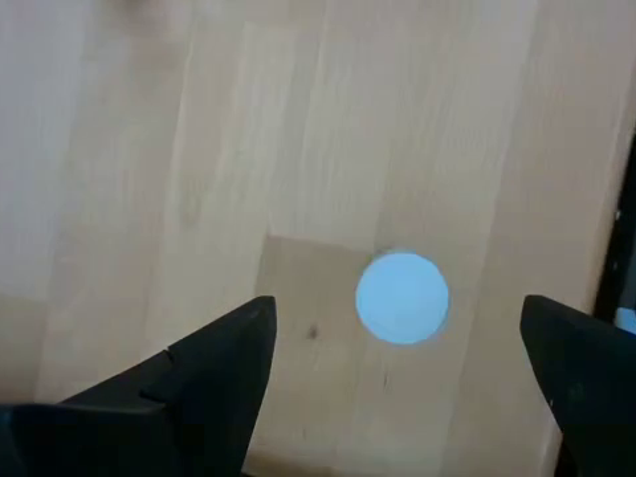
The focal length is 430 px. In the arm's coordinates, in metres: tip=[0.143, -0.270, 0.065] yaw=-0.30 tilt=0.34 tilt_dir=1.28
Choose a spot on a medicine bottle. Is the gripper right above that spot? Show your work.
Medicine bottle: at (402, 294)
Where the gripper would land: (392, 309)
Offset right in the image ≈ 0.003 m
Offset up in the image ≈ 0.004 m
Image right, in the arm's axes = (cos(yaw), sin(yaw)) = (cos(-0.30), sin(-0.30)) = (0.955, -0.296)
Image up, in the arm's axes = (-sin(yaw), cos(yaw)) = (0.296, 0.955)
Move = offset right × image right + offset up × image up = 0.003 × (0.955, -0.296) + 0.004 × (0.296, 0.955) = (0.004, 0.003) m
New position = tip + move = (0.143, -0.270) + (0.004, 0.003) = (0.147, -0.267) m
Distance to move = √(0.004² + 0.003²) = 0.005 m
Lined up (within 0.02 m)? 0.005 < 0.02, so yes
